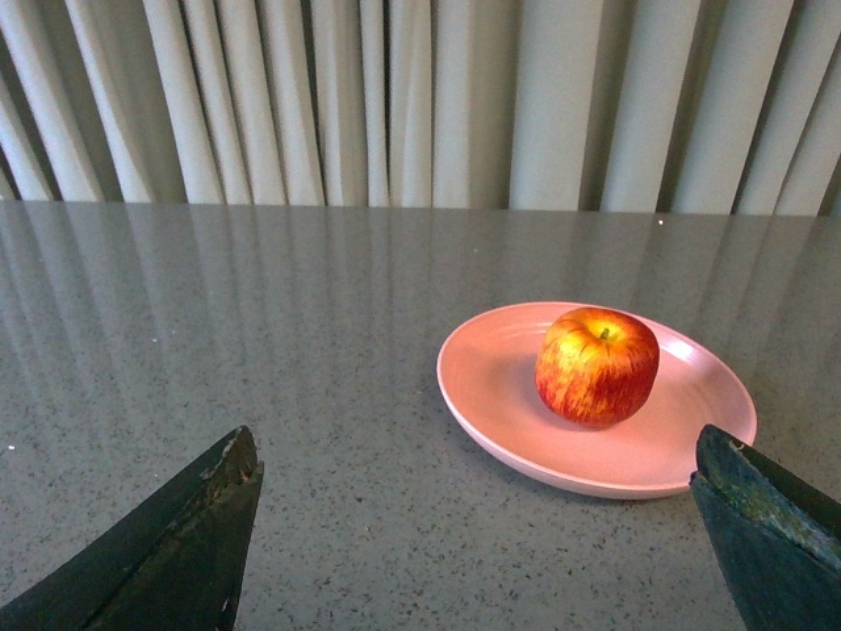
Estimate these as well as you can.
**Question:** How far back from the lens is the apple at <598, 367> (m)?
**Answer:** 0.292 m

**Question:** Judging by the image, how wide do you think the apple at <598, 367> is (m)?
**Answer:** 0.067 m

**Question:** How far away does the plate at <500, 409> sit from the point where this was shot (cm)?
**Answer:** 34.3 cm

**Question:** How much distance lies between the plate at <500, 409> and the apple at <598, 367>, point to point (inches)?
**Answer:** 3.0 in

